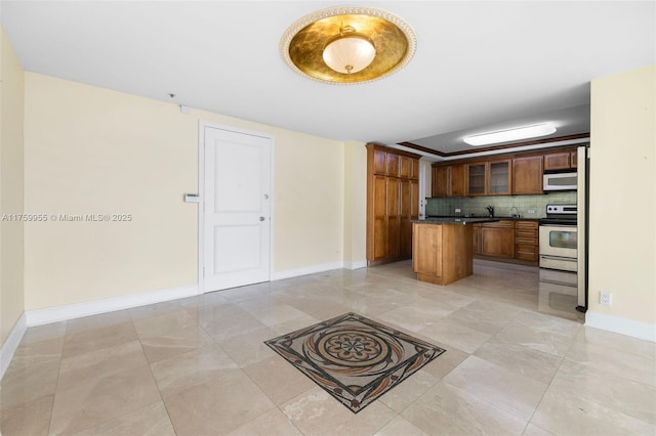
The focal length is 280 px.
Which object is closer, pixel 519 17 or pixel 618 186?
pixel 519 17

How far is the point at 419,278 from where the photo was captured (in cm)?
436

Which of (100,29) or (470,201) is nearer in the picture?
(100,29)

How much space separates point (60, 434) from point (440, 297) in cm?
352

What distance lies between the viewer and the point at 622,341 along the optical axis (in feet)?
7.86

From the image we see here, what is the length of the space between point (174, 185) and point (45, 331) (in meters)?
1.84

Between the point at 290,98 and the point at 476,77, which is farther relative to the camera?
the point at 290,98

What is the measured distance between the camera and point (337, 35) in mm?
1942

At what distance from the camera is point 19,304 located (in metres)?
2.46

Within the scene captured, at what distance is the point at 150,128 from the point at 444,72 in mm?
3274

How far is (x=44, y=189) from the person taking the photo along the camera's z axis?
8.84 feet

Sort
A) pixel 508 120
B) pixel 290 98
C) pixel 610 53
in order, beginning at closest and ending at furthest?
1. pixel 610 53
2. pixel 290 98
3. pixel 508 120

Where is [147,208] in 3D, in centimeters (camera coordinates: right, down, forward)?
(-214, -12, 326)

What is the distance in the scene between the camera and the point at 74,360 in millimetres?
2064

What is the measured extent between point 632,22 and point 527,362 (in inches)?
97.5

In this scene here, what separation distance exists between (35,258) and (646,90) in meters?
5.84

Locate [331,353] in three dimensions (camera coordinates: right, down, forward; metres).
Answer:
(0.03, 1.07, 2.17)

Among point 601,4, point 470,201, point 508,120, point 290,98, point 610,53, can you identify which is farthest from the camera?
point 470,201

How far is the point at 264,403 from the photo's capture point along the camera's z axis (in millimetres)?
1614

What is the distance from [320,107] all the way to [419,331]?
110 inches

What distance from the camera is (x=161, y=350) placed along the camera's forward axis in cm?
222

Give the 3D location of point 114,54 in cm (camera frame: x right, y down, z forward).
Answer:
(-180, -138, 232)

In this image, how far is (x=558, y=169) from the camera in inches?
213
